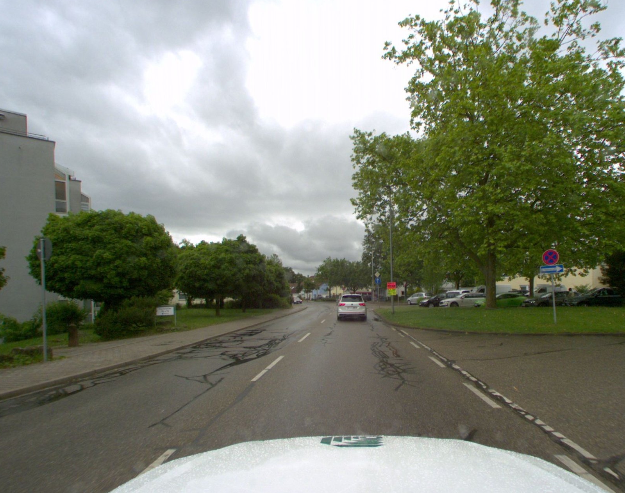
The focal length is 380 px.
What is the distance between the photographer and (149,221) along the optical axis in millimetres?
20117

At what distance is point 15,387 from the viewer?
739 cm

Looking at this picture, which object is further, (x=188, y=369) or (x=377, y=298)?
(x=377, y=298)

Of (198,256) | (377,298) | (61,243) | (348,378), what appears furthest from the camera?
(377,298)

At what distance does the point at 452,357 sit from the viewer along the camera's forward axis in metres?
8.87

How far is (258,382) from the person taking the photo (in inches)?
266

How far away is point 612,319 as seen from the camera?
45.6 ft

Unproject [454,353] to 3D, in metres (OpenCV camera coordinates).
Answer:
(3.73, 2.75, 9.31)

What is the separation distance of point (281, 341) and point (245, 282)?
14791 millimetres

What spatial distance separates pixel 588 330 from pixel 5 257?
19.4 metres

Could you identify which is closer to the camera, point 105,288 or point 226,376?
point 226,376

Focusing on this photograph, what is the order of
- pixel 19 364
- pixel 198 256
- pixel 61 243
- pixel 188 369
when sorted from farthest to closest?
1. pixel 198 256
2. pixel 61 243
3. pixel 19 364
4. pixel 188 369

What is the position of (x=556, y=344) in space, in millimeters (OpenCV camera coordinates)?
(7333, 2867, 10462)

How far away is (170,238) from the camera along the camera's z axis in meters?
20.5

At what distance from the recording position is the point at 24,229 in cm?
2383

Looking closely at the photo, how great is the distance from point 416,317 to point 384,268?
36.8 meters

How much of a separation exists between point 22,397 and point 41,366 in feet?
9.74

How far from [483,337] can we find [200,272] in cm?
1848

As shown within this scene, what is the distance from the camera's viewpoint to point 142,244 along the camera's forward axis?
19162mm

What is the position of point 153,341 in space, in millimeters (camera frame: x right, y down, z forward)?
(-5847, 3543, 14434)

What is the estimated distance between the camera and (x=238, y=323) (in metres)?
22.1

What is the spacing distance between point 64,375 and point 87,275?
1067cm

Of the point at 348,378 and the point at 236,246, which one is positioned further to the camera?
the point at 236,246
